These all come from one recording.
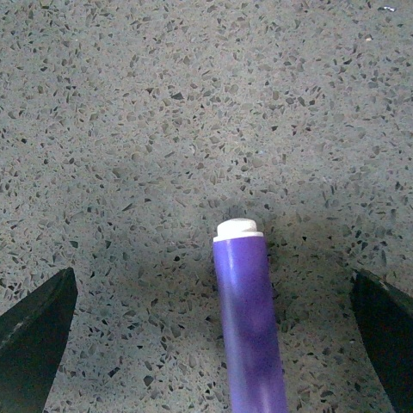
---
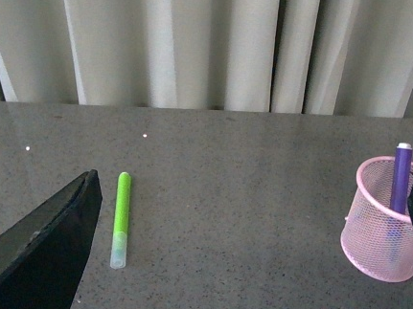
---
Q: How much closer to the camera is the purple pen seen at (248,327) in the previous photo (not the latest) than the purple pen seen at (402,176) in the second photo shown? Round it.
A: 11 inches
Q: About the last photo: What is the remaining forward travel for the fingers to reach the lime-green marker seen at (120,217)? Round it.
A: 9 inches
